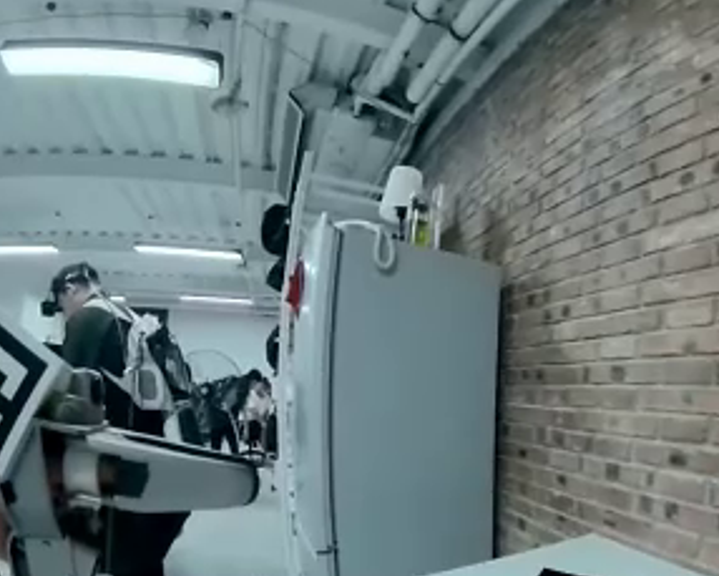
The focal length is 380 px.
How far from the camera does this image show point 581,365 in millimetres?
804

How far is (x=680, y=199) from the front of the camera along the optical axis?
24.01 inches

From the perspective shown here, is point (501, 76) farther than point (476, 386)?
Yes

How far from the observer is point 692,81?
621mm

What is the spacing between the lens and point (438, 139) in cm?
219.1

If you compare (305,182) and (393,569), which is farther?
(305,182)

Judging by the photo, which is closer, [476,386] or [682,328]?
[682,328]

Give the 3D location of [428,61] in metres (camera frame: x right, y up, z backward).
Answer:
(0.223, 0.991, -1.659)

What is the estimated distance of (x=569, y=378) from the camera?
2.760 feet

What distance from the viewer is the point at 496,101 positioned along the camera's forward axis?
1557 millimetres

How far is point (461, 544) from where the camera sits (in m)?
0.931

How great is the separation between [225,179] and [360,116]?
5.548ft

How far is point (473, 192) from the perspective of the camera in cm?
159.8

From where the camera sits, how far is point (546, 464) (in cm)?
86.2

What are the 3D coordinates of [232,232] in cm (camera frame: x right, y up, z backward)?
(-136.5, 60.9, -451.1)

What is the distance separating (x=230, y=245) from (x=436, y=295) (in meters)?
4.026

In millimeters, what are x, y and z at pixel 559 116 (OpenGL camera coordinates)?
(563, 573, -1094)

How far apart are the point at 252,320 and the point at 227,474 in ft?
15.321

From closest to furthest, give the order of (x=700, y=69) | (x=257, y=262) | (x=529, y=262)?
(x=700, y=69)
(x=529, y=262)
(x=257, y=262)

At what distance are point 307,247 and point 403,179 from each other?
0.443 meters

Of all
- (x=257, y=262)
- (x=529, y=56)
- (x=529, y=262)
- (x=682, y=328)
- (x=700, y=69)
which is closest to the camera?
(x=682, y=328)

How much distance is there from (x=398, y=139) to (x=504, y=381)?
1.676m

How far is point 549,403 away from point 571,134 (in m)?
0.798
